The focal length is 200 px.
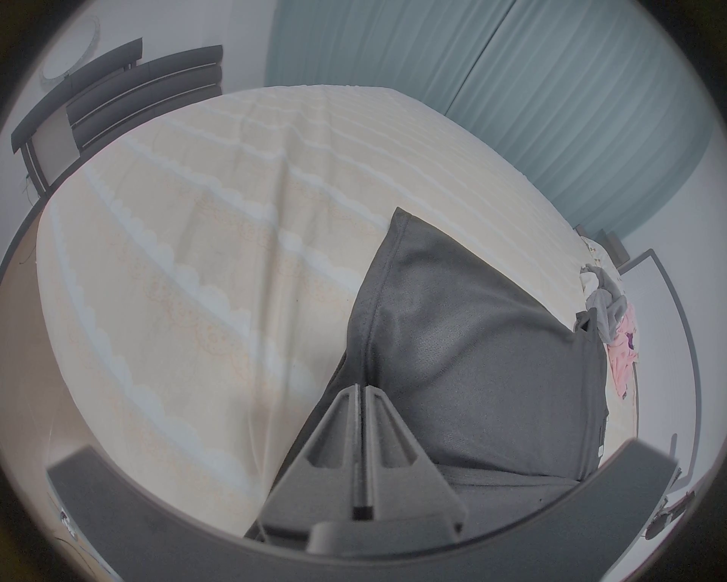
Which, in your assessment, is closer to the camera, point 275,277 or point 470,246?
point 275,277

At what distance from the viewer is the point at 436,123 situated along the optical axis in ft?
1.887

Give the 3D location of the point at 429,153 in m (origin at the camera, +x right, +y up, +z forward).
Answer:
(0.139, 0.283, 0.345)

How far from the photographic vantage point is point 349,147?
251 mm

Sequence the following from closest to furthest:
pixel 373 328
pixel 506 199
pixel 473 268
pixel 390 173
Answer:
pixel 373 328 < pixel 473 268 < pixel 390 173 < pixel 506 199

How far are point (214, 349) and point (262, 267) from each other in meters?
0.062

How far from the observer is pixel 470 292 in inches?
6.75

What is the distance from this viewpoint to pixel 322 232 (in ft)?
0.529

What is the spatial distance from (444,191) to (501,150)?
1.322 m

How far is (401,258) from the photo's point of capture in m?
0.163

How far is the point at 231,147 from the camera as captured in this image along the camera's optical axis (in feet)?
0.590

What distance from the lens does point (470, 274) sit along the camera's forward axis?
0.597 ft

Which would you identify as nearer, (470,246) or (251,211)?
(251,211)

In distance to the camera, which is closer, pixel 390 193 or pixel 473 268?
pixel 473 268

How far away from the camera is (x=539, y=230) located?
1.300 feet

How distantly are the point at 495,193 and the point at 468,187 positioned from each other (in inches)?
4.97

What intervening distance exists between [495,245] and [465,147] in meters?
0.497

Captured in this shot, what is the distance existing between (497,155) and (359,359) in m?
1.135

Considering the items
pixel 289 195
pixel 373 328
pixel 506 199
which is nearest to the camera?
pixel 373 328

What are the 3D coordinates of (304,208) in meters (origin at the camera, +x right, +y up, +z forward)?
(-0.052, 0.073, 0.166)

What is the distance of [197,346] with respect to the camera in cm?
9.4

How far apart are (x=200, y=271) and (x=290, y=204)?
3.69 inches

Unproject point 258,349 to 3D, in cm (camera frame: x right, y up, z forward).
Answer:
(-6.2, -3.5, 10.6)
